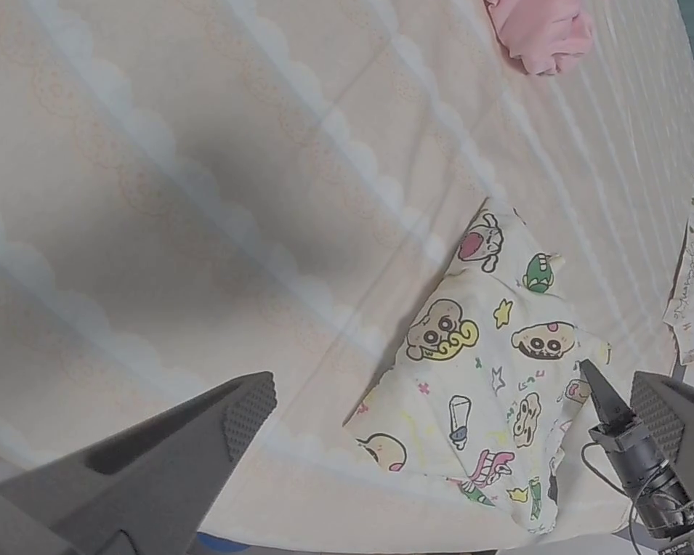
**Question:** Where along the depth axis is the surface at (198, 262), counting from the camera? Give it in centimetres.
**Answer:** approx. 18.7 cm

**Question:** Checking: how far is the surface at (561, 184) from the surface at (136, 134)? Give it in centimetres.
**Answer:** approx. 37.6 cm

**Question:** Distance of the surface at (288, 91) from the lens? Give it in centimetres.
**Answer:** approx. 19.1 cm

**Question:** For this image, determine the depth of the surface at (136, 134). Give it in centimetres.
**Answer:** approx. 16.0 cm

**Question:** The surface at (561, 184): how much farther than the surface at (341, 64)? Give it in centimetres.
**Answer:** approx. 14.5 cm

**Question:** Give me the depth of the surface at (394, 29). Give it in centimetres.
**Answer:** approx. 21.3 cm

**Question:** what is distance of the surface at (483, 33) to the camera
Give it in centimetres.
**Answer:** approx. 25.3 cm

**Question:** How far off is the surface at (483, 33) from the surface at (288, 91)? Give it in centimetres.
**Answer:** approx. 18.5 cm

